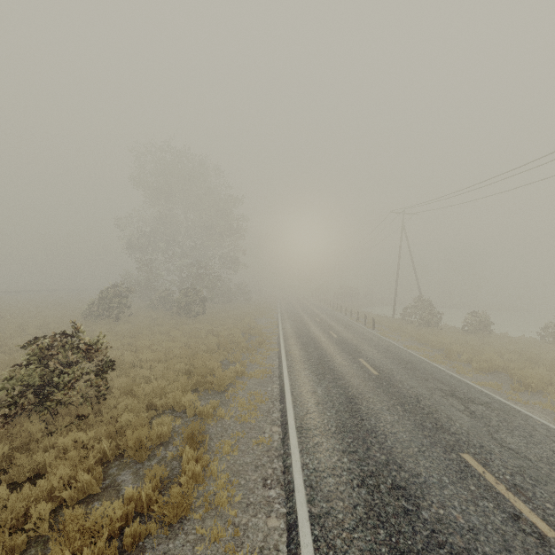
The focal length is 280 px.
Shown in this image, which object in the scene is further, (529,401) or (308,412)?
(529,401)

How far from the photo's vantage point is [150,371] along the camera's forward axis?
1124cm

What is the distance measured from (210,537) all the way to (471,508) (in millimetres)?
4176

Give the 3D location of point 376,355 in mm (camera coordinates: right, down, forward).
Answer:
(4966, 3978, 14286)

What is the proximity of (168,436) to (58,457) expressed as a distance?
6.95ft

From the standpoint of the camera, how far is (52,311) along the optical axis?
2443cm

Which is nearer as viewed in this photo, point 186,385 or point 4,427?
point 4,427

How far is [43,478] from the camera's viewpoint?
17.1ft

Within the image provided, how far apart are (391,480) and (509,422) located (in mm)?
4993

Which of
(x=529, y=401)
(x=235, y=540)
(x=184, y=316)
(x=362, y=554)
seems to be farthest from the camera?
(x=184, y=316)

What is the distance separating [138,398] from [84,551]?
5095 mm

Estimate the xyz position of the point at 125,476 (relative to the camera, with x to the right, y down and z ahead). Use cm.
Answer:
(-292, 383, 540)

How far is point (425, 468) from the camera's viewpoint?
220 inches

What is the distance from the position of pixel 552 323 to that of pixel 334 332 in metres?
15.7

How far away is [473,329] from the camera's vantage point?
22.7 metres

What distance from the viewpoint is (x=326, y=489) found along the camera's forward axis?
5.01 metres

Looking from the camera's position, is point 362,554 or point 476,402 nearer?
point 362,554

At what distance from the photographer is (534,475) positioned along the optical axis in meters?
5.53

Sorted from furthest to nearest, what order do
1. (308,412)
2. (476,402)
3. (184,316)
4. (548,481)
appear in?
(184,316), (476,402), (308,412), (548,481)

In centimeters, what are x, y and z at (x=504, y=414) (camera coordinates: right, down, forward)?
(664, 404, 834)
